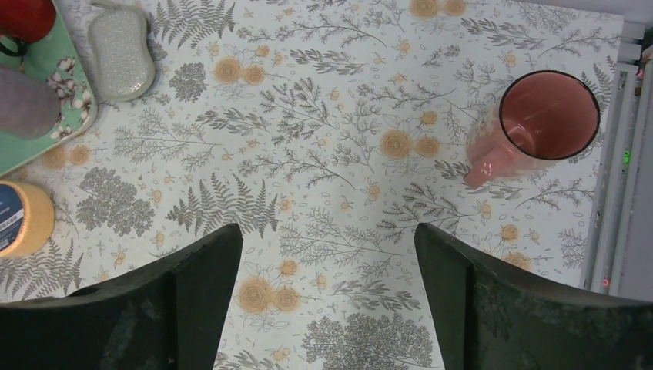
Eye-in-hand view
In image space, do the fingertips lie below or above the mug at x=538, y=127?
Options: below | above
below

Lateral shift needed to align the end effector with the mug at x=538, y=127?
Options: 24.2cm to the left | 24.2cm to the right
24.2cm to the right

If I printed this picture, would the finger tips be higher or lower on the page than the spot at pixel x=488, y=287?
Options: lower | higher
higher

